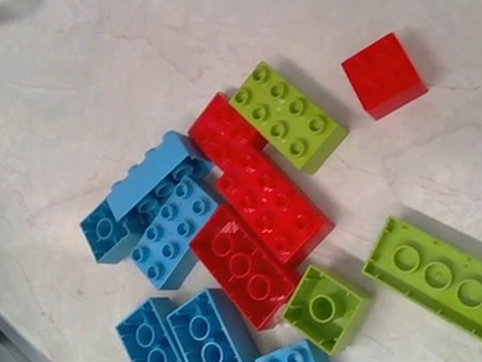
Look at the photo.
(1) Does hugging the right side of the frame give less or more clearance from the lime green rectangle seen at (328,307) than hugging the left side?
Solution: Less
(2) Which way, right or left, should the lime green rectangle be pushed, as seen from the camera, to bring it to the middle of the picture?
Solution: Left
